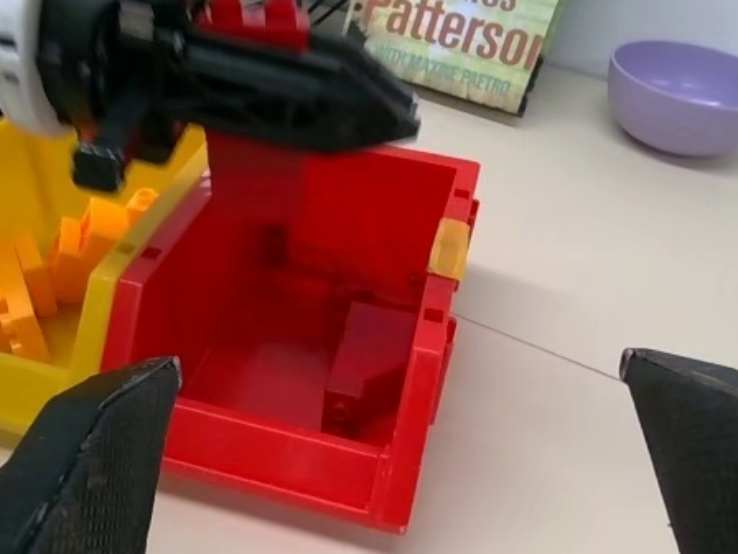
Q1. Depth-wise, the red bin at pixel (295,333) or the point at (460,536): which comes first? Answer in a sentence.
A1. Of the red bin at pixel (295,333) and the point at (460,536), the camera is closer to the point at (460,536).

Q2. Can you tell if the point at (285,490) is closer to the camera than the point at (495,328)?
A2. yes

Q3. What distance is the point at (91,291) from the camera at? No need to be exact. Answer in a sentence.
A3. From the look of it, the point at (91,291) is 22cm from the camera.

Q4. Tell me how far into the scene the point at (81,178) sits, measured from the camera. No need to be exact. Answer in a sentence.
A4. The point at (81,178) has a depth from the camera of 17cm.

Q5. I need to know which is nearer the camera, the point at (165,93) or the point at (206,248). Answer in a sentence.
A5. Of the point at (165,93) and the point at (206,248), the lower depth value goes to the point at (165,93).

